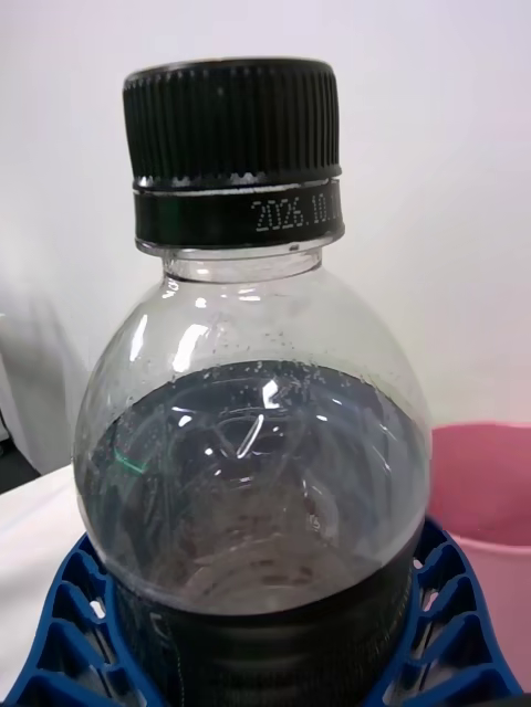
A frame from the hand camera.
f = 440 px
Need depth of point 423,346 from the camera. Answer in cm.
43.9 cm

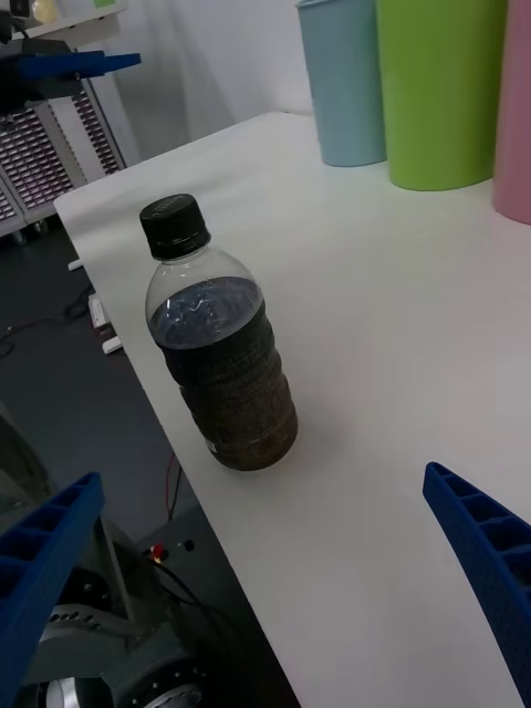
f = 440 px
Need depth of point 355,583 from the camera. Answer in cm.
23.4 cm

